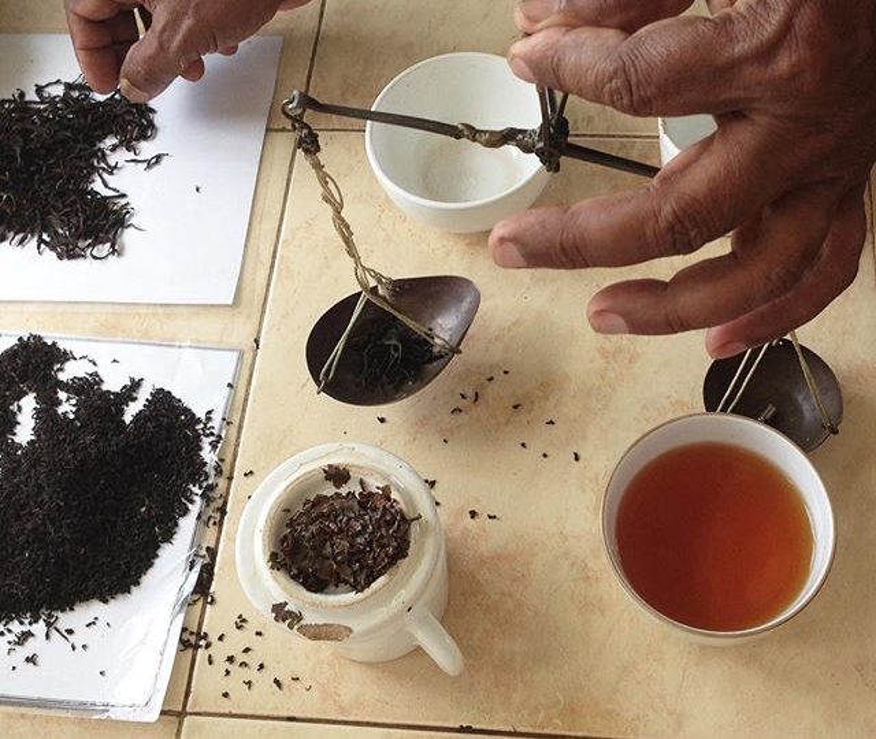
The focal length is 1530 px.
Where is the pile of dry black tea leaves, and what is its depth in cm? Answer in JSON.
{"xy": [344, 539], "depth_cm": 61.9}
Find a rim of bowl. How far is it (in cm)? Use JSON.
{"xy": [706, 631], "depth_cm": 61.2}
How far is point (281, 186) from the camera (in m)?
0.809
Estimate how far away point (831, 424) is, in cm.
68.5
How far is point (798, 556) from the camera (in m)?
0.638
